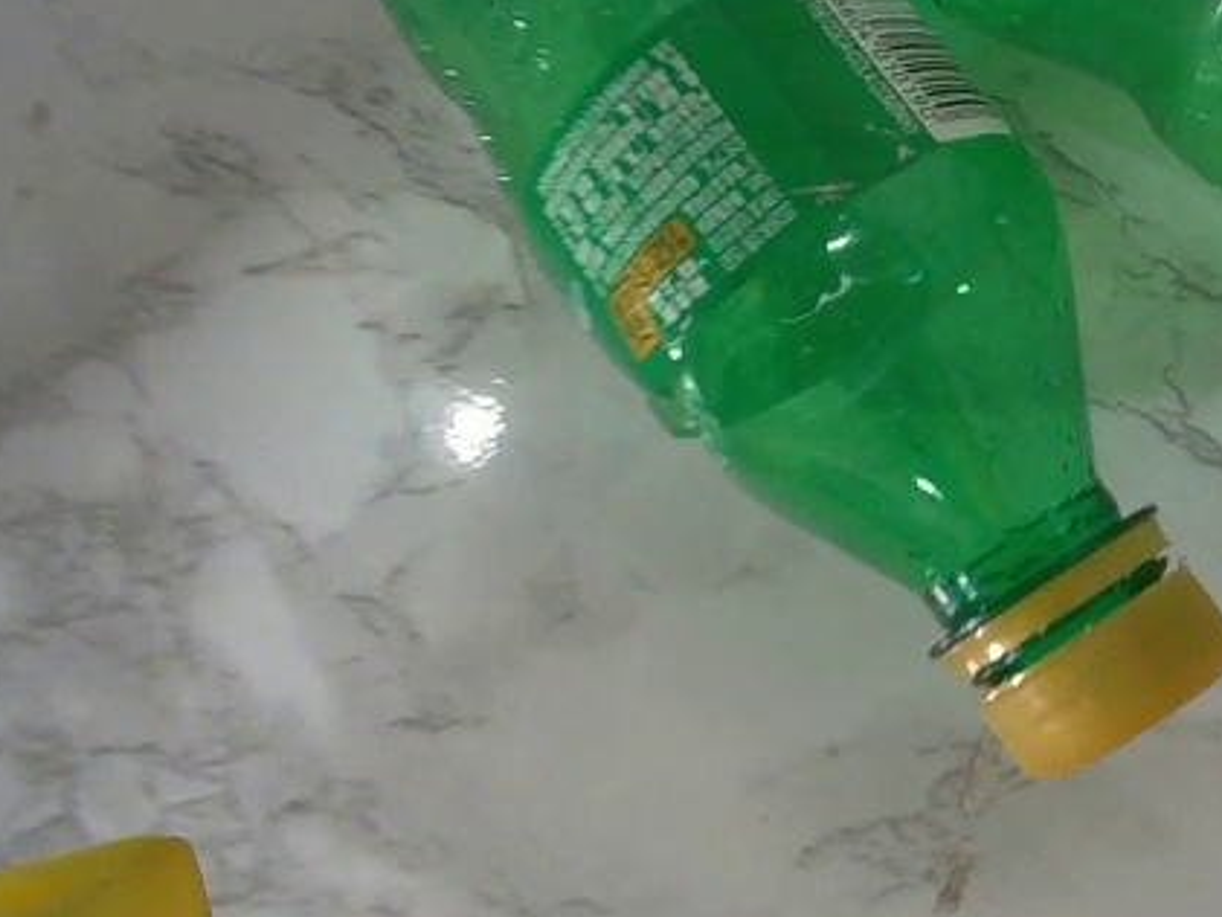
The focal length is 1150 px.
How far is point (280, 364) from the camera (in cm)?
20.7
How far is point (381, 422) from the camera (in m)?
0.200
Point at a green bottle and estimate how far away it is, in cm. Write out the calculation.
Position in the image: (764, 181)
Edges: (618, 361), (969, 85)
Size in pixels = √((969 - 618)² + (361 - 85)²) = 447 px
Real size ≈ 5.2 cm
Depth = focal length · real size / size in pixels = 1150 · 5.2 / 447 = 13.4 cm
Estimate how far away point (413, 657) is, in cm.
19.2
